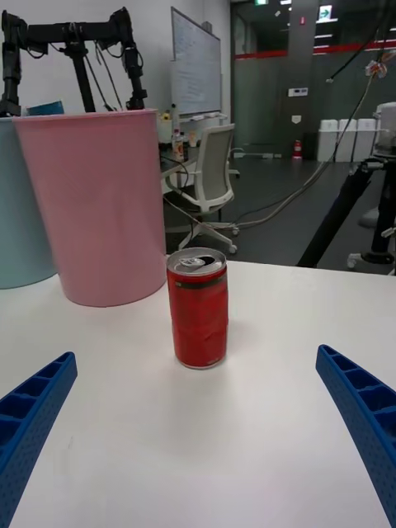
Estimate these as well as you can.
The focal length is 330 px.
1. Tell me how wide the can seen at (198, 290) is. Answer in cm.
4.9 cm
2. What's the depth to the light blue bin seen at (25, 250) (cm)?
45.0 cm
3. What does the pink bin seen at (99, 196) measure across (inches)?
5.5 in
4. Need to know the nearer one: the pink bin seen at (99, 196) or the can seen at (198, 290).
the can
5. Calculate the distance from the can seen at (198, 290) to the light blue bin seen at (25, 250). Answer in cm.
30.8 cm
